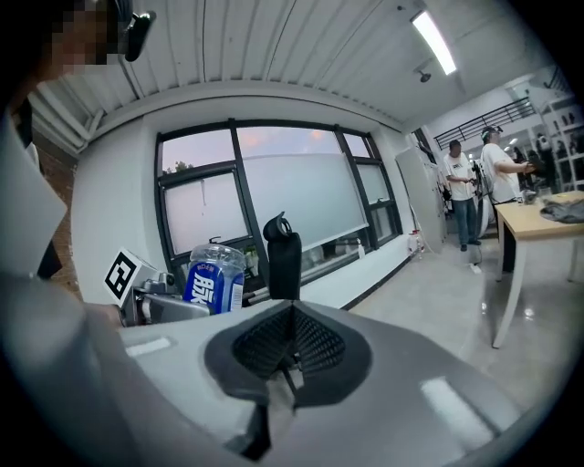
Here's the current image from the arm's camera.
- farther target (the surface at x=202, y=235, the bottle at x=214, y=279): the surface at x=202, y=235
- distance from camera to the surface at x=315, y=192: 1.75 m
- range to the surface at x=267, y=277: 1.41 m
- farther-by the surface at x=274, y=206 vs the surface at x=280, y=221: 0.76 m
- the surface at x=337, y=241 z distance from camera: 1.89 m
- distance the surface at x=337, y=241 to the bottle at x=214, y=279: 1.89 m
- camera-to-surface at x=331, y=201 distance: 1.84 m
